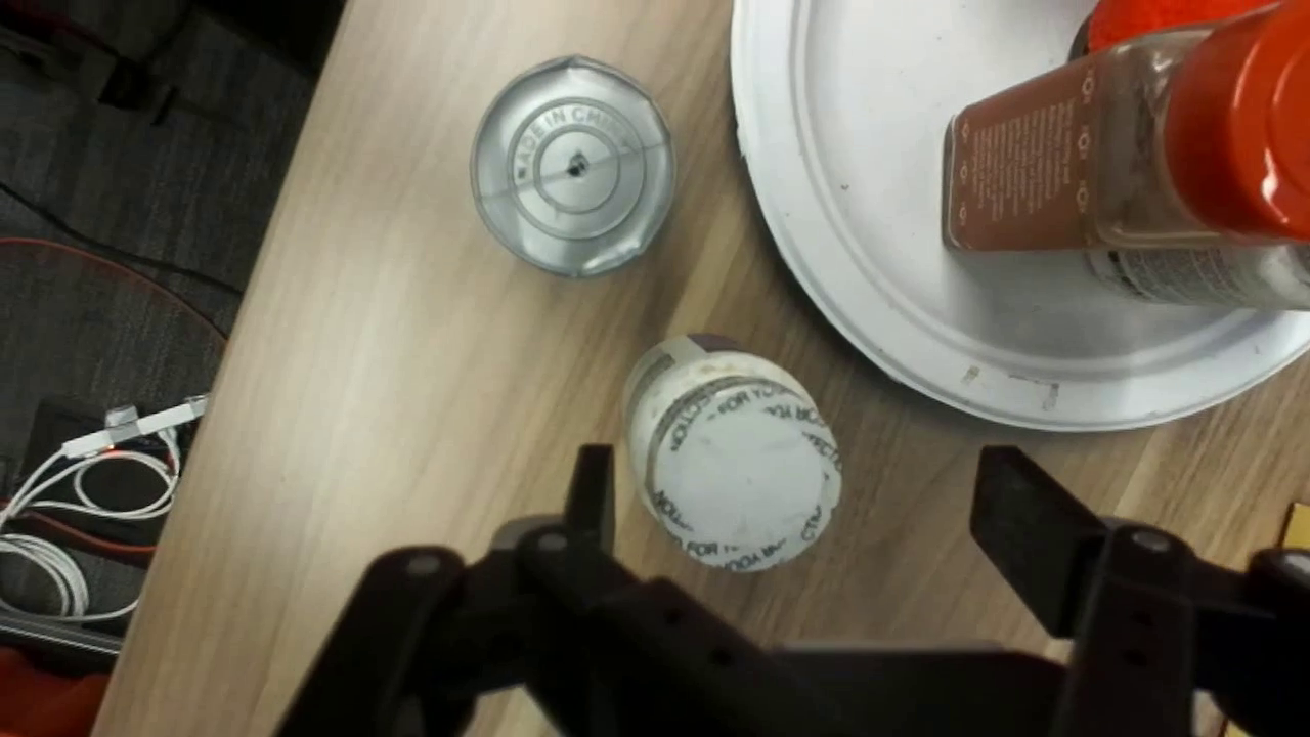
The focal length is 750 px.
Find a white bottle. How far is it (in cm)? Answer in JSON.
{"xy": [742, 480], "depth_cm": 15.2}
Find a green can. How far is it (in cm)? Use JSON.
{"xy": [574, 169], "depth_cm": 16.0}
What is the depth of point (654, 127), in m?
0.16
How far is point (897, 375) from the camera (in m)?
0.22
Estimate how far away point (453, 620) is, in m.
0.10
